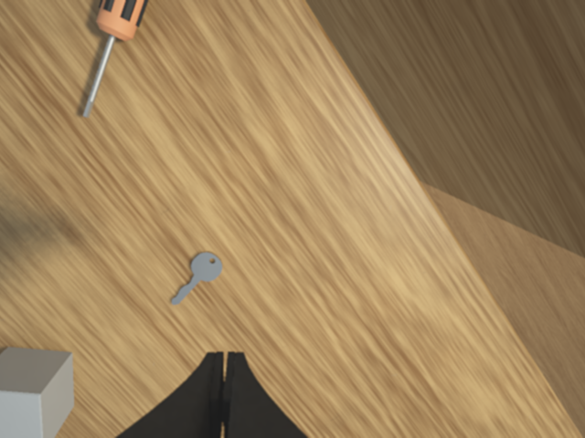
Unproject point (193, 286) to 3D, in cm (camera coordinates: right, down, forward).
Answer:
(-6.8, 4.6, 27.4)

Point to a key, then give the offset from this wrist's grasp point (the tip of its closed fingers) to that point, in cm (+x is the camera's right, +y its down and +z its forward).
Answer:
(200, 273), offset (-4.5, -0.5, 16.6)

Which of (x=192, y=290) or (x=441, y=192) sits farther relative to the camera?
(x=441, y=192)

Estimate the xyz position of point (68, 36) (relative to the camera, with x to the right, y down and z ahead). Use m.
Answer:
(-0.132, -0.107, 0.229)

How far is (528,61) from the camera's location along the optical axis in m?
0.439

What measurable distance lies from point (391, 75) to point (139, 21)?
697 mm

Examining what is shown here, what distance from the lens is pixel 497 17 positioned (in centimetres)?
43.6

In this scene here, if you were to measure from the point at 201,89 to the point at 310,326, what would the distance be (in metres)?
0.176

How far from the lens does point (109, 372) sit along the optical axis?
0.291 metres

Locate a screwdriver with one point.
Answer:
(119, 25)

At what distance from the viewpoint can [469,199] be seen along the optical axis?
0.906 metres

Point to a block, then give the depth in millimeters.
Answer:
[22,394], 238 millimeters

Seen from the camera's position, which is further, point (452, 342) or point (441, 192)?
point (441, 192)

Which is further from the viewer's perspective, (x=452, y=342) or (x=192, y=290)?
(x=452, y=342)

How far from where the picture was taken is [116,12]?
210 millimetres

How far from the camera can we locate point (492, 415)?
1.062 feet

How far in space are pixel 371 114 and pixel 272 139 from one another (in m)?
0.062

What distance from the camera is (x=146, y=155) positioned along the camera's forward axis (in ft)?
0.825

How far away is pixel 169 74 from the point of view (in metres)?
0.240

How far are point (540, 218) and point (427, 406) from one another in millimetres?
457
